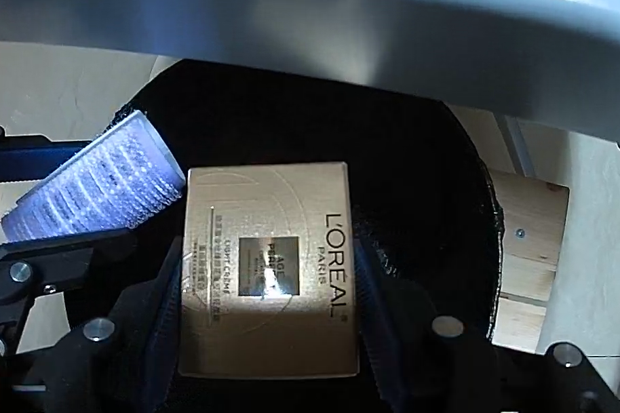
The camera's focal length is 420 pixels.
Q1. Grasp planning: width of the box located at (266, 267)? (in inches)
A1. 1.7 inches or so.

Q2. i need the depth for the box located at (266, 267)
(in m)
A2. About 0.102 metres from the camera.

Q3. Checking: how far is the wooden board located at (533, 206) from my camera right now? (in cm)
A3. 36.9 centimetres.

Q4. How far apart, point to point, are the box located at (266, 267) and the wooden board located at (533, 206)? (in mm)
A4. Looks like 380 millimetres.

